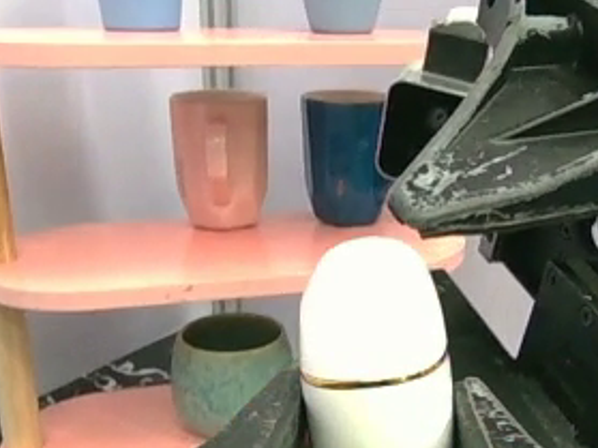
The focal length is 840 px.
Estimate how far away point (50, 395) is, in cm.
84.4
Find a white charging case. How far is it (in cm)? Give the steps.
Position in the image: (374, 337)
Edges: (303, 385), (451, 385)
Apparent size = 451 − 303 = 148 px
Real size ≈ 2.3 cm
Distance = focal length × real size / apparent size = 840 × 2.3 / 148 = 13.1 cm
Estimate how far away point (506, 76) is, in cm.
20.2
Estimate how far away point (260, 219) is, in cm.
76.6
